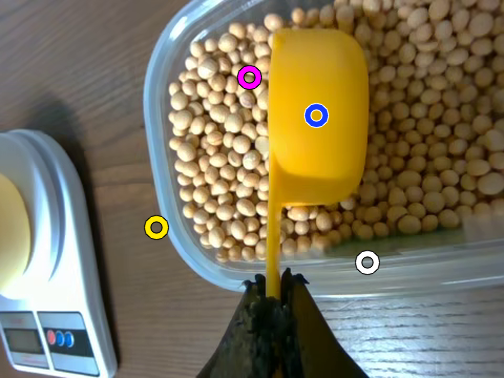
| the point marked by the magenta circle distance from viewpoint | 14 cm |
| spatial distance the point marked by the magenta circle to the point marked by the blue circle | 5 cm |
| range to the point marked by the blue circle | 10 cm |
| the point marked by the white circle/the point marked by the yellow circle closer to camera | the point marked by the white circle |
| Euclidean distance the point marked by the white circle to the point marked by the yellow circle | 18 cm |
